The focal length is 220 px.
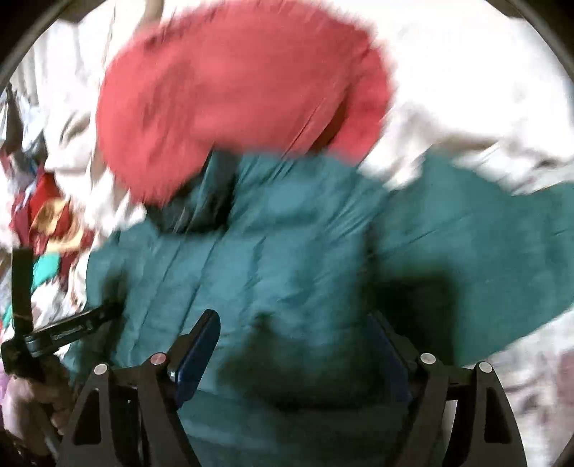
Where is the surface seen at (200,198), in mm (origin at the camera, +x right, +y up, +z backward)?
(-100, 62, -230)

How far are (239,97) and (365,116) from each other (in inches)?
5.51

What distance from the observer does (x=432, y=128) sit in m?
0.181

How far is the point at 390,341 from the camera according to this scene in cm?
8.2

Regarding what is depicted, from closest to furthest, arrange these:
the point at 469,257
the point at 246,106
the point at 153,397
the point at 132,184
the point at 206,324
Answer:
the point at 153,397
the point at 206,324
the point at 469,257
the point at 246,106
the point at 132,184

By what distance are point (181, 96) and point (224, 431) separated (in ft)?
1.005

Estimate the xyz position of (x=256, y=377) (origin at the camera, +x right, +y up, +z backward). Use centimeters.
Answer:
(-2.4, -9.4, -15.0)

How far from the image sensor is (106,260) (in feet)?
0.941

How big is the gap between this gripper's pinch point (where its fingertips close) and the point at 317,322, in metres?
0.050

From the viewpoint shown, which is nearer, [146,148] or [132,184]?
[146,148]

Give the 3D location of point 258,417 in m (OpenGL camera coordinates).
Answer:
(-0.021, -0.115, -0.124)

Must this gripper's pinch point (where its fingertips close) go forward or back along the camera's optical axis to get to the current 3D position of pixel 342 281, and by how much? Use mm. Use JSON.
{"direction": "forward", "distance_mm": 51}

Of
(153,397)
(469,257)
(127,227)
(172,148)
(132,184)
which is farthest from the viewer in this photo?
(127,227)

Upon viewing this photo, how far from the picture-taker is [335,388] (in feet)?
0.430

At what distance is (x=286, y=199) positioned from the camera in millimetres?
212

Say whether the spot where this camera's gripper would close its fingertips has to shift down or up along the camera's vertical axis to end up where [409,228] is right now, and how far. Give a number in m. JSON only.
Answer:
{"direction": "up", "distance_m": 0.057}

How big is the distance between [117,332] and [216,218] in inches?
7.29

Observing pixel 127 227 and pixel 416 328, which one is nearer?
pixel 416 328

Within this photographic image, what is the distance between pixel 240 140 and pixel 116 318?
0.251m

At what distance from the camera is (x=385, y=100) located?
192mm

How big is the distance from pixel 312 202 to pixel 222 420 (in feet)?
0.666

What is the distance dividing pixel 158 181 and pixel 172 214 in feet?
0.160

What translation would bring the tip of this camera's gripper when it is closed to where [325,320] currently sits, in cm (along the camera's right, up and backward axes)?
(2.8, -1.6, -4.0)

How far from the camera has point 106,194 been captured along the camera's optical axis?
12.39 inches

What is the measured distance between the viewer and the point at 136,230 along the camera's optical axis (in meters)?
0.304

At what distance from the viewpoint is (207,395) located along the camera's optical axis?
0.141 m

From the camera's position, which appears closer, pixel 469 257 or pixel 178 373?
pixel 178 373
